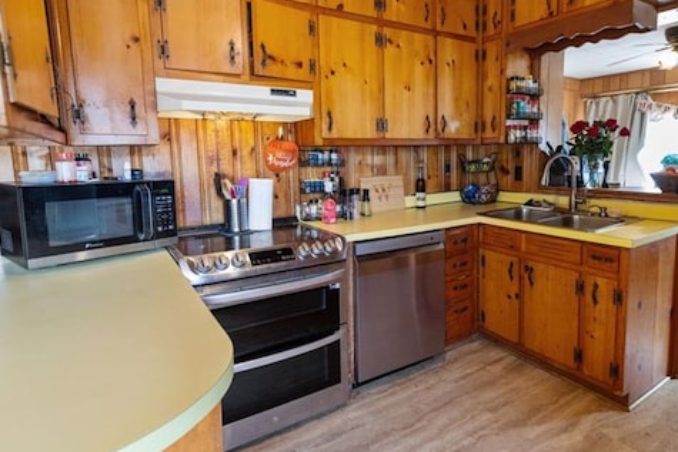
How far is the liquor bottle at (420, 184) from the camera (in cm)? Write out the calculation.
Edge pixels: (419, 162), (421, 208)
Actual span ≈ 37.5 cm
Apparent span = √((421 − 419)² + (208 − 162)²) = 46 px
Focal length ≈ 410 px
Distance from the camera = focal length × actual span ÷ apparent span = 410 × 37.5 ÷ 46 = 334.2 cm
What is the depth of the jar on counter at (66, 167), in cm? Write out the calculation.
Edge pixels: (65, 149), (67, 182)
Actual span ≈ 15.3 cm
Apparent span = √((67 − 65)² + (182 − 149)²) = 33 px
Distance from the camera = focal length × actual span ÷ apparent span = 410 × 15.3 ÷ 33 = 190.1 cm
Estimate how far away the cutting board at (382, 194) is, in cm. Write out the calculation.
Edge pixels: (361, 192), (404, 192)
Actual span ≈ 33.6 cm
Apparent span = 404 − 361 = 43 px
Distance from the camera = focal length × actual span ÷ apparent span = 410 × 33.6 ÷ 43 = 320.4 cm
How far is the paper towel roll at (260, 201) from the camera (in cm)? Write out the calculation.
Edge pixels: (260, 177), (260, 231)
Actual span ≈ 32.3 cm
Apparent span = 231 − 177 = 54 px
Distance from the camera = focal length × actual span ÷ apparent span = 410 × 32.3 ÷ 54 = 245.2 cm
